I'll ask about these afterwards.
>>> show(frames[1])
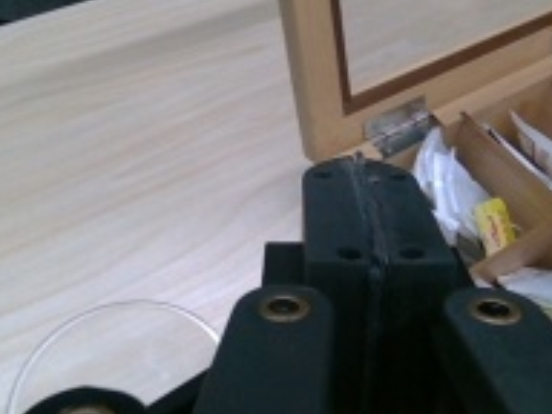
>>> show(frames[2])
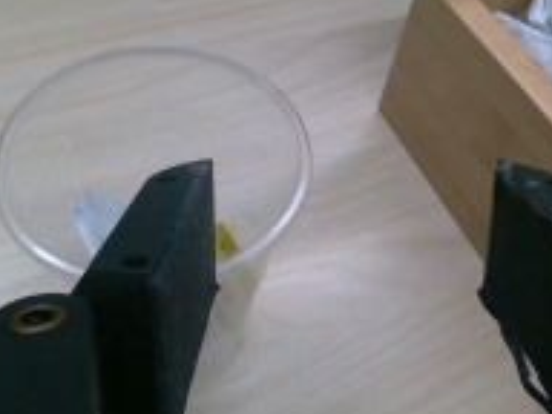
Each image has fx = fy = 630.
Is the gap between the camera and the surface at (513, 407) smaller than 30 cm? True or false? True
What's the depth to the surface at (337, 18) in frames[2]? Somewhere near 32.1 cm.
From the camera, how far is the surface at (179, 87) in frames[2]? Close to 16.8 cm.
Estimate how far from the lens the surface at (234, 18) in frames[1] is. 47.7 cm or so.
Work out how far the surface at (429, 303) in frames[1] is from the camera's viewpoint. The depth is 8.3 cm.
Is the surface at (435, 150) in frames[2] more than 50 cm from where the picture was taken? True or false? False
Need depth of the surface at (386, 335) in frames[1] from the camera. Roughly 8.4 cm from the viewpoint.
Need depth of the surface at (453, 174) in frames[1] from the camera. The camera is 28.2 cm from the surface at (453, 174) in frames[1].
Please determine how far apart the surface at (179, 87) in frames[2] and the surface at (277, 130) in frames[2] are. About 3.1 cm apart.
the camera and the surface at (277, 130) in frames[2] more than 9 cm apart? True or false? True
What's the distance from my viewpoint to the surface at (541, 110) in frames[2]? It's about 19.1 cm away.
